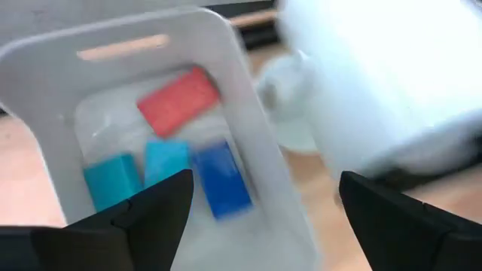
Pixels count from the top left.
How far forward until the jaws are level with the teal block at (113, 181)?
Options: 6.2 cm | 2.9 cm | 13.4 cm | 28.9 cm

6.2 cm

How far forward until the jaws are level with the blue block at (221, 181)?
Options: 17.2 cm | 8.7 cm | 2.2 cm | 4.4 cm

8.7 cm

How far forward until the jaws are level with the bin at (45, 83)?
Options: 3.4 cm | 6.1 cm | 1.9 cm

6.1 cm

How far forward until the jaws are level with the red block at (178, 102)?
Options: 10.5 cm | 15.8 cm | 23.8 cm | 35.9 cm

10.5 cm

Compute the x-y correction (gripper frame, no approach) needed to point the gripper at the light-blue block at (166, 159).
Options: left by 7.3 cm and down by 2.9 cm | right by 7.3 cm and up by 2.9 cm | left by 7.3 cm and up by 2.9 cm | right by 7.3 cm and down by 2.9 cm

left by 7.3 cm and down by 2.9 cm

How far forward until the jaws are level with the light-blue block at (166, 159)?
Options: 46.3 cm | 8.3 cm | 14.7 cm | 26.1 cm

8.3 cm

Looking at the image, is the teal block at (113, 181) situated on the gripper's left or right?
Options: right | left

left

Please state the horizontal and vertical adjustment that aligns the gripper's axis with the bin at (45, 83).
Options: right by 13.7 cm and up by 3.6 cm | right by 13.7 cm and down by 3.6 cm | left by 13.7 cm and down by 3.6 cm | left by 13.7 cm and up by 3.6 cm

left by 13.7 cm and up by 3.6 cm

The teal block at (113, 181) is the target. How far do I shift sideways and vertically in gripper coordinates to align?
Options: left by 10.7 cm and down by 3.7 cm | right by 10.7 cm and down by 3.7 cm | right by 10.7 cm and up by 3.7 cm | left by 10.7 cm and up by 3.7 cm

left by 10.7 cm and down by 3.7 cm

